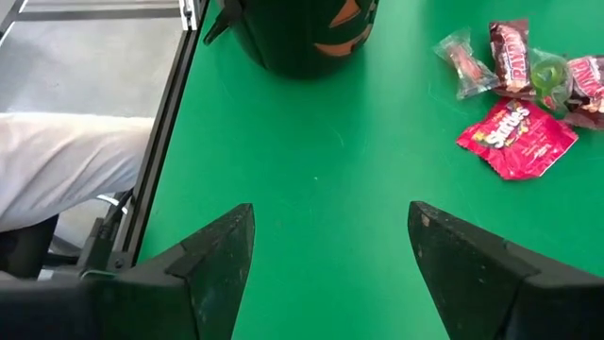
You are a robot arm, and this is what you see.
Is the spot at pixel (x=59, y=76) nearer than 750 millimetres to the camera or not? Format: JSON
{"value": false}
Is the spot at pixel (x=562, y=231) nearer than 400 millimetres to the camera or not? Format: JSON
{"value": true}
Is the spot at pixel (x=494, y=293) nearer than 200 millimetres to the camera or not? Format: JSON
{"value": true}
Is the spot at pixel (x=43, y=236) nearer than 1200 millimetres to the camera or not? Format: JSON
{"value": true}
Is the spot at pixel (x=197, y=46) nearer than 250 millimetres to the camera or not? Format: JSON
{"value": false}
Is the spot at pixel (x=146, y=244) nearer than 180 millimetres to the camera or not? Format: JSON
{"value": false}
